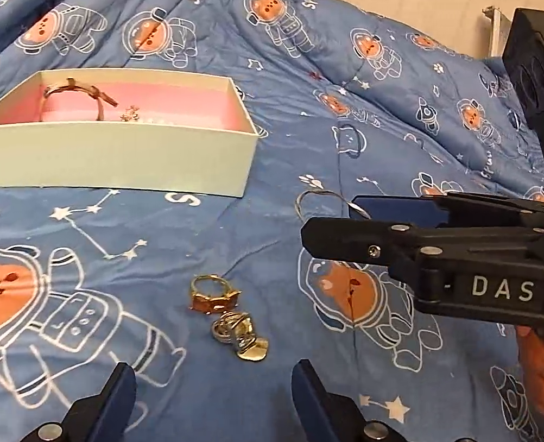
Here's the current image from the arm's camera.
<question>For this image, is the surface at (484,308) less than 4 cm away from the camera?
[a] No
[b] Yes</question>
<answer>[a] No</answer>
<question>For my depth test, please say which of the surface at (14,364) and the surface at (454,335) is the farther object.
[a] the surface at (454,335)
[b] the surface at (14,364)</question>
<answer>[a] the surface at (454,335)</answer>
<question>How distant is the surface at (454,335) from the surface at (480,353)?
[a] 4.8 cm
[b] 2.7 cm
[c] 1.6 cm</question>
<answer>[b] 2.7 cm</answer>
<question>Between the surface at (480,353) and the surface at (399,22), how much farther out is the latter?
[a] 47.7 cm
[b] 25.3 cm</question>
<answer>[a] 47.7 cm</answer>
<question>Tell me the distance between the camera and the surface at (81,169).
[a] 19.0 cm
[b] 73.4 cm
[c] 37.3 cm
[d] 144.4 cm</question>
<answer>[a] 19.0 cm</answer>
<question>Straight-line distance, the surface at (14,364) to the surface at (399,22)?
[a] 420.1 cm
[b] 149.9 cm
[c] 250.9 cm
[d] 89.5 cm</question>
<answer>[d] 89.5 cm</answer>
